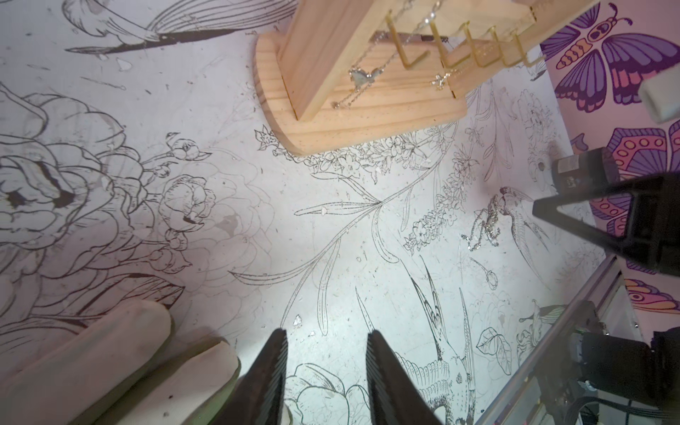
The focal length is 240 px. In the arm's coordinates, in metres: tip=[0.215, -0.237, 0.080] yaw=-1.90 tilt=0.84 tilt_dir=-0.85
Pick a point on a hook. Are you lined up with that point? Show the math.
Hook: pixel (390, 25)
Going straight down, the gripper lands at: (275, 314)
Offset right in the picture: about 0.025 m
Offset up in the picture: about 0.141 m
Picture right, in the arm's axes = (cos(yaw), sin(yaw)) = (cos(-1.90), sin(-1.90)) = (-0.323, -0.946)
Picture up, in the arm's axes = (-sin(yaw), cos(yaw)) = (0.946, -0.323)
Move = offset right * picture right + offset up * picture up = 0.025 * (-0.323, -0.946) + 0.141 * (0.946, -0.323) = (0.125, -0.069) m
New position = tip + move = (0.215, -0.237) + (0.125, -0.069) = (0.340, -0.306) m
Distance to move = sqrt(0.125^2 + (-0.069)^2) = 0.143 m
Lined up (within 0.02 m)? 0.143 >= 0.02, so no
